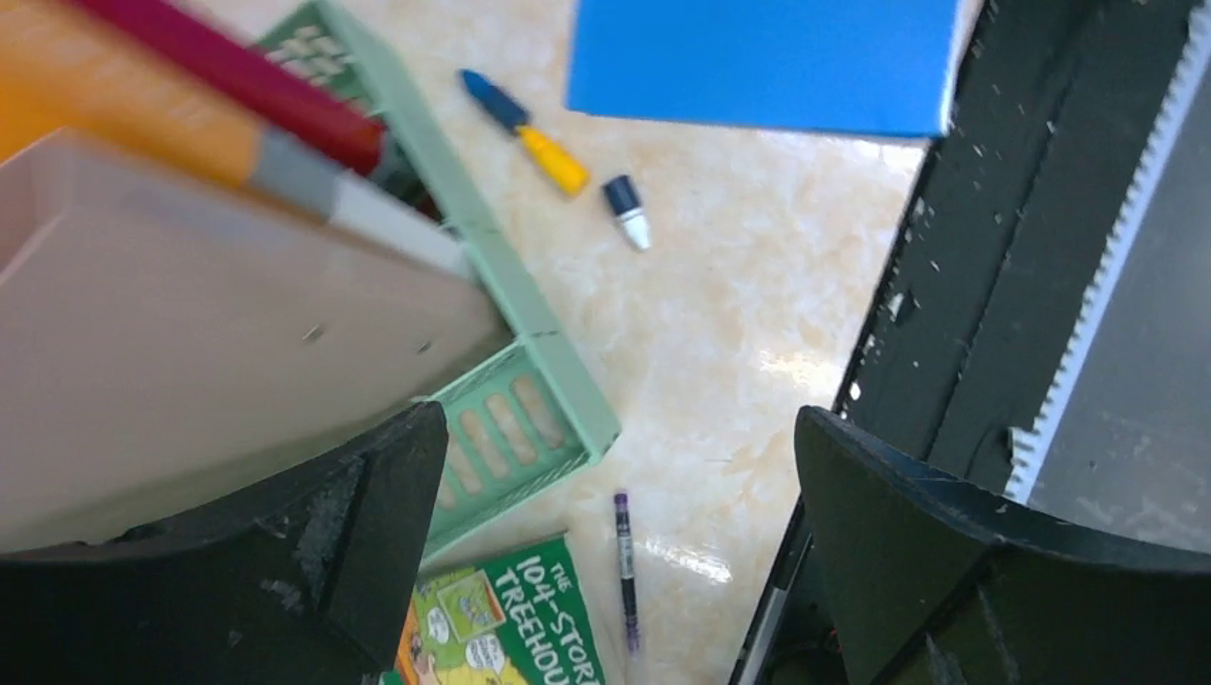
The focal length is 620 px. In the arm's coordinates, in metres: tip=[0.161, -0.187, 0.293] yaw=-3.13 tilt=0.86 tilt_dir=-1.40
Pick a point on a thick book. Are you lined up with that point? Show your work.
Thick book: at (497, 631)
Spot straight below the gripper: (688, 361)
Error right in the picture ≈ -0.127 m
Error up in the picture ≈ -0.188 m
Picture right, in the arm's axes = (cos(yaw), sin(yaw)) = (cos(-3.13), sin(-3.13)) = (-1.000, -0.012)
Picture up, in the arm's axes = (-sin(yaw), cos(yaw)) = (0.012, -1.000)
Move = error right · picture right + error up · picture up = -0.127 · (-1.000, -0.012) + (-0.188) · (0.012, -1.000) = (0.125, 0.190) m
Target = tip + move = (0.161, -0.187) + (0.125, 0.190) = (0.286, 0.003) m
Length of the move = √(0.125² + 0.190²) = 0.227 m
Lined up (within 0.02 m)? 0.227 ≥ 0.02, so no
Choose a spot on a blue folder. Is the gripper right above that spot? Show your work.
Blue folder: at (808, 64)
Spot straight below the gripper: (688, 361)
Error right in the picture ≈ 0.077 m
Error up in the picture ≈ 0.195 m
Picture right, in the arm's axes = (cos(yaw), sin(yaw)) = (cos(-3.13), sin(-3.13)) = (-1.000, -0.012)
Picture up, in the arm's axes = (-sin(yaw), cos(yaw)) = (0.012, -1.000)
Move = error right · picture right + error up · picture up = 0.077 · (-1.000, -0.012) + 0.195 · (0.012, -1.000) = (-0.075, -0.196) m
Target = tip + move = (0.161, -0.187) + (-0.075, -0.196) = (0.086, -0.383) m
Length of the move = √((-0.075)² + (-0.196)²) = 0.210 m
Lined up (within 0.02 m)? 0.210 ≥ 0.02, so no
